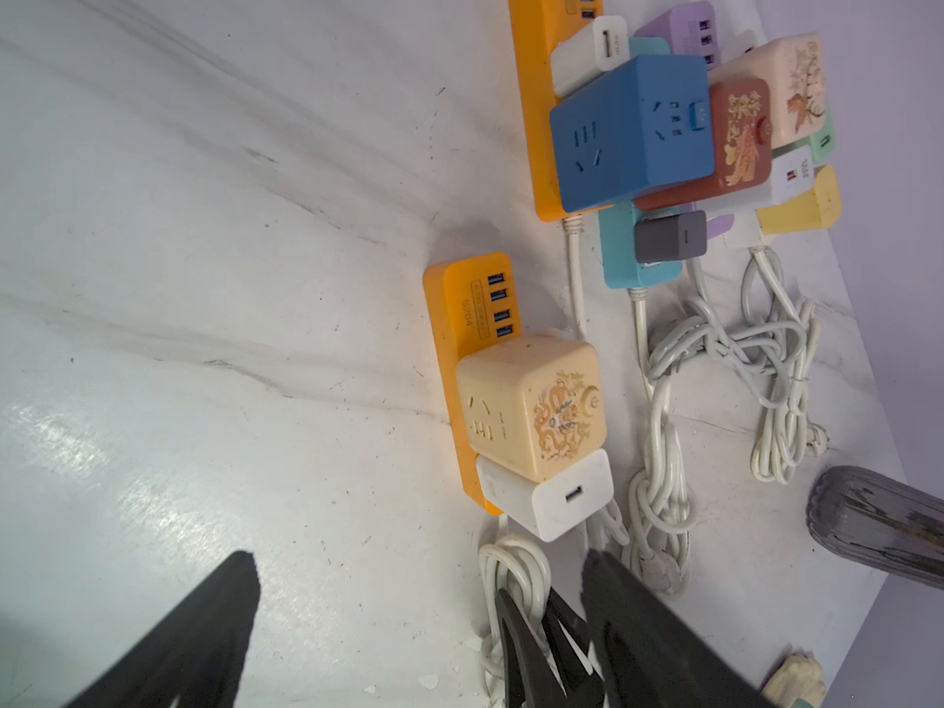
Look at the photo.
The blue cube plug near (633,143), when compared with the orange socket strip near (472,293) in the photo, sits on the right.
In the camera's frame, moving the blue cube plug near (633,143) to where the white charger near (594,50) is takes 16mm to the left, 52mm up and 10mm forward.
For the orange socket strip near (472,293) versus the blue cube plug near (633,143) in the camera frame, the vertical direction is down.
